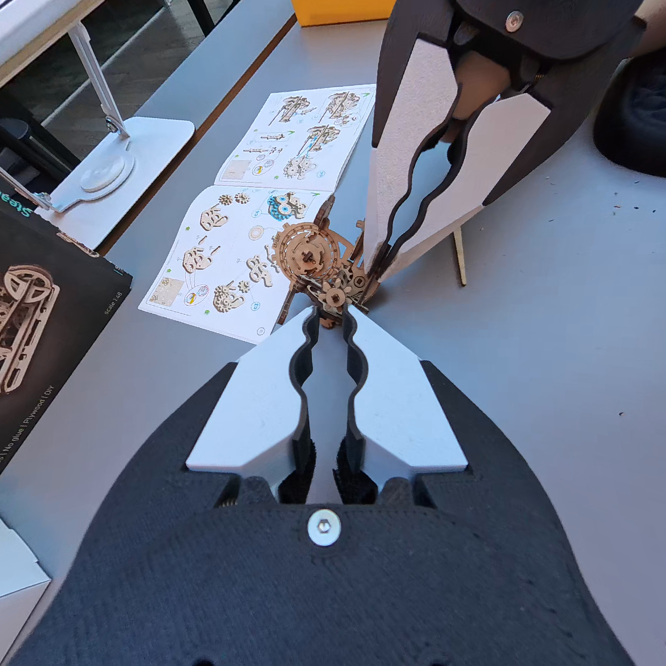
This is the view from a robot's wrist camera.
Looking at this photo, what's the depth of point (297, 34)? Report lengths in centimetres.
39.1 centimeters

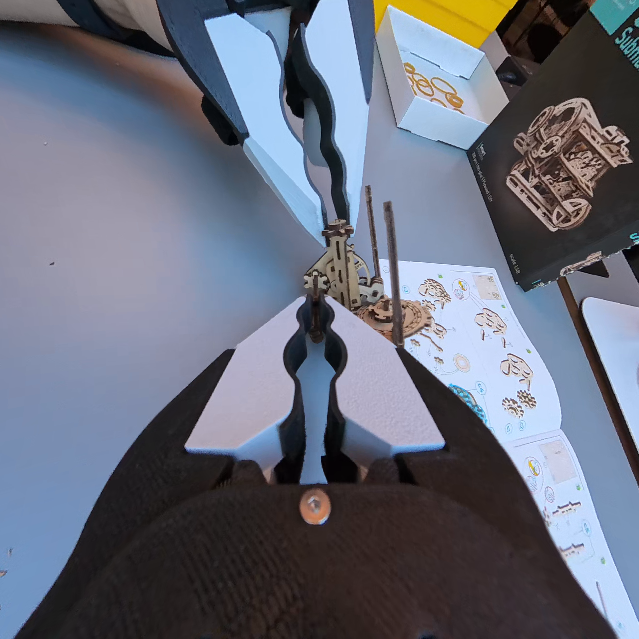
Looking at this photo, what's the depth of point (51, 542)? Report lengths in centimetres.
10.9 centimeters

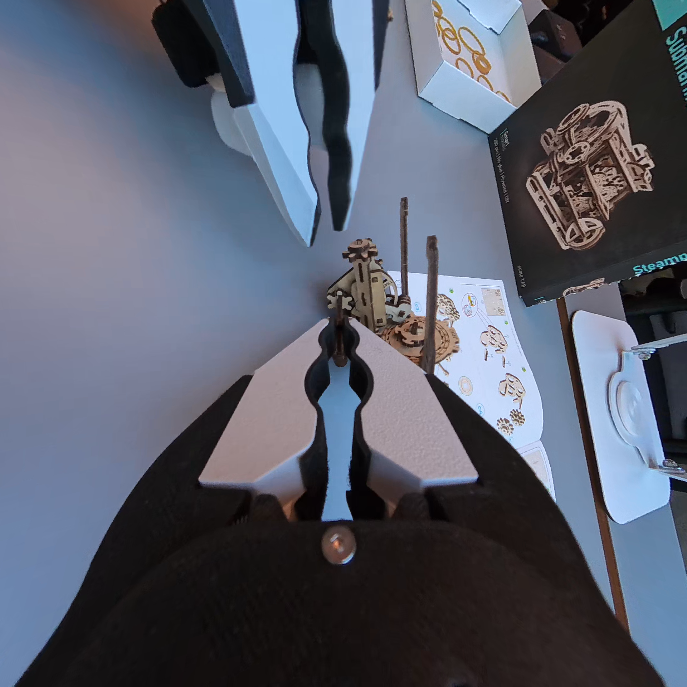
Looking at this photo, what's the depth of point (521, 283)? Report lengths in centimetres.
28.9 centimeters

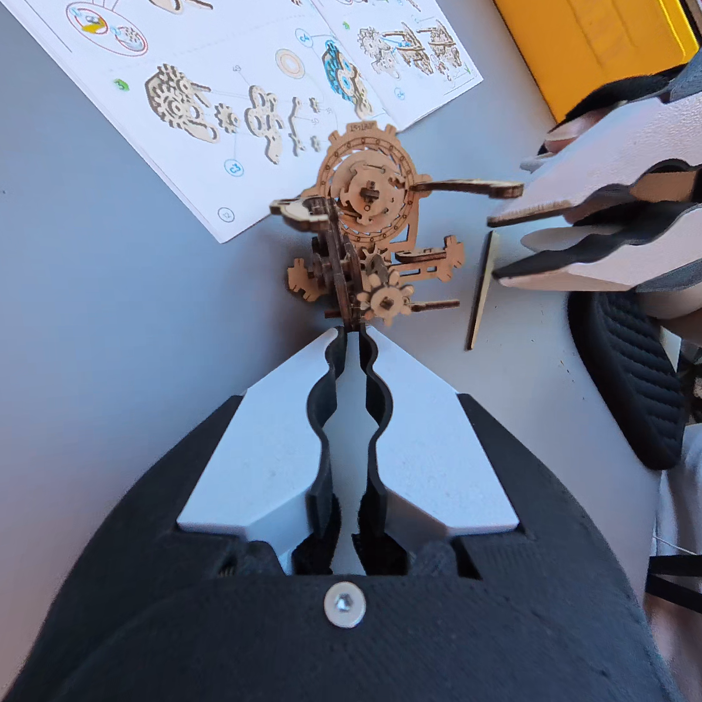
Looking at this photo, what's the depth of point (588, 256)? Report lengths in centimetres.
13.8 centimeters

